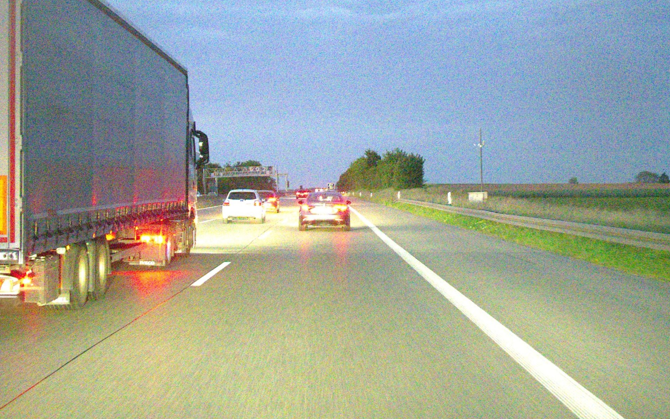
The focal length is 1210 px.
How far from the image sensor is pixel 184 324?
13.5 metres

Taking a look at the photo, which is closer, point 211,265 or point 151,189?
point 151,189

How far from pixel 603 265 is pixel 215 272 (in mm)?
8219

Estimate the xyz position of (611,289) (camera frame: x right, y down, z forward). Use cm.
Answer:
(426, 123, 1857)

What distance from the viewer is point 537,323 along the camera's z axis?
13812mm

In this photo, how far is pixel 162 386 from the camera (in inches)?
364

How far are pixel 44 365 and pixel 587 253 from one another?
61.8ft

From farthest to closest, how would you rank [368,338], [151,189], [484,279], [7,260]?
[484,279] → [151,189] → [368,338] → [7,260]

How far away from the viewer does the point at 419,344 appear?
466 inches

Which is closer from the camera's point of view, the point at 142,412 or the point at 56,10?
the point at 142,412

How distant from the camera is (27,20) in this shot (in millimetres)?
10293

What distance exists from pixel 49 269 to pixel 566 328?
5.70 m

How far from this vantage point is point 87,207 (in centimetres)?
1444

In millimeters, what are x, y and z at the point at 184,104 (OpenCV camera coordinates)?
(-2887, -2009, 23145)

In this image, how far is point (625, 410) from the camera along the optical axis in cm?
826

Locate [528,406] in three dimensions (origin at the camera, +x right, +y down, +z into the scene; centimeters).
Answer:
(136, 138, 849)

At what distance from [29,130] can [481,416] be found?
4.82 meters

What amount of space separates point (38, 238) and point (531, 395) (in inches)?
215

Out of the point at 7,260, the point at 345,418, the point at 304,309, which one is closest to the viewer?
the point at 345,418

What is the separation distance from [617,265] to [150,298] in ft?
36.5

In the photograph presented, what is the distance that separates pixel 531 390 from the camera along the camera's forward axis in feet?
30.2

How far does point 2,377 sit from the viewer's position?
1004 cm

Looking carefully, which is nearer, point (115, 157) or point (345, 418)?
point (345, 418)
